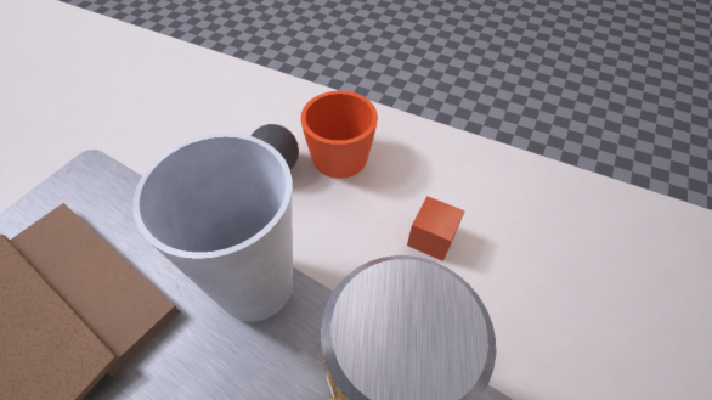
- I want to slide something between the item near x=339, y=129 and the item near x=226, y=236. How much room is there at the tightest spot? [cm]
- ~7.6 cm.
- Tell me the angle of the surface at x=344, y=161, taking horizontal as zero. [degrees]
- ~82°.
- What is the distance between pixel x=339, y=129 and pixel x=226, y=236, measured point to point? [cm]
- ~14.9 cm.
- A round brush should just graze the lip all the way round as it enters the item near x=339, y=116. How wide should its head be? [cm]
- ~5.3 cm.
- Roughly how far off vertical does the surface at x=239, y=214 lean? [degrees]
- ~6°.
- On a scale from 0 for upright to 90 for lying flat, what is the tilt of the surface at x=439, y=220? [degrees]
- ~90°.
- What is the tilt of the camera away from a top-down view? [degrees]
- ~36°.
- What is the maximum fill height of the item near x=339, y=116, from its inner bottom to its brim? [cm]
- ~4.3 cm.
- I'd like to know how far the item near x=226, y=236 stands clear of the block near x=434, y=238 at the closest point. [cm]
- ~8.6 cm.
